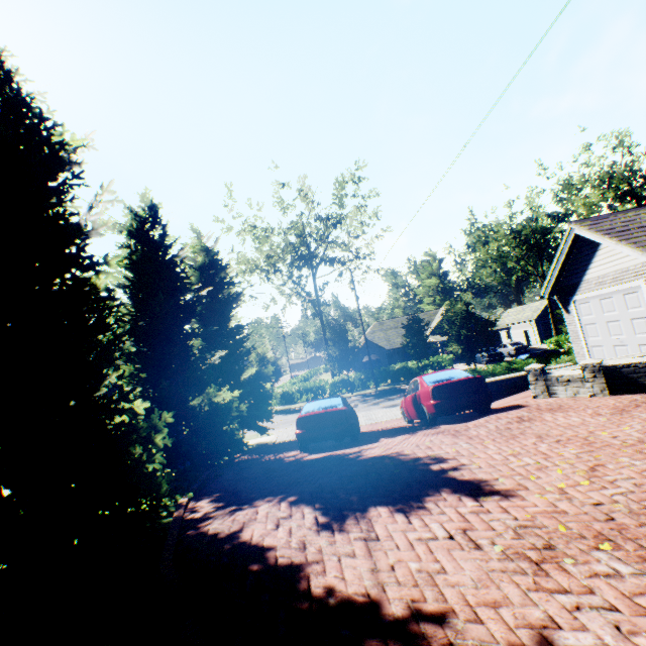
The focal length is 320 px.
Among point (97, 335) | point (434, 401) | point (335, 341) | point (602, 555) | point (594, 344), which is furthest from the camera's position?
point (335, 341)

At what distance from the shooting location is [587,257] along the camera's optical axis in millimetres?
12680

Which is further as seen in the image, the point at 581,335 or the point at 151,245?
the point at 581,335

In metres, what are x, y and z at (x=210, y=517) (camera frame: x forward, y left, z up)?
(5.98, 2.08, -3.60)

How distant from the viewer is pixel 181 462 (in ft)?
35.8

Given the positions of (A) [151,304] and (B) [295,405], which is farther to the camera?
(B) [295,405]

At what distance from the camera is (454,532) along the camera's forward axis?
3.90 m

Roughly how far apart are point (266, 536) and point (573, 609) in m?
3.64

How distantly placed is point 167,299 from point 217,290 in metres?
6.45

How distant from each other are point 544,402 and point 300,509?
730 cm

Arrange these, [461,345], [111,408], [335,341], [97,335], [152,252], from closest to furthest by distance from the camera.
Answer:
1. [111,408]
2. [97,335]
3. [152,252]
4. [461,345]
5. [335,341]

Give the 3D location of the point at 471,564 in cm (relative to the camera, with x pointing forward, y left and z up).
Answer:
(331, -152, -247)

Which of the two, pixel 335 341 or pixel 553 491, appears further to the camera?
pixel 335 341

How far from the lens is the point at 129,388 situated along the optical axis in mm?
7527

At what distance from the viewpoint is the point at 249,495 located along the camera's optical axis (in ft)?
22.4

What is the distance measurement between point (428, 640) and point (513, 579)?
103cm

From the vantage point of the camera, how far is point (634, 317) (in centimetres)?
1131

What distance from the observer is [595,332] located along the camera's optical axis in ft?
43.2

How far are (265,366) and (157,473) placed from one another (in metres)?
23.7

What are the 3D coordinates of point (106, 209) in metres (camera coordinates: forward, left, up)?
(7.75, 5.19, 2.72)

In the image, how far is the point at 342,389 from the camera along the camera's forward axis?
110 feet

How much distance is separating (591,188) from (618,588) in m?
52.7

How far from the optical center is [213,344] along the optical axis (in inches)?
683
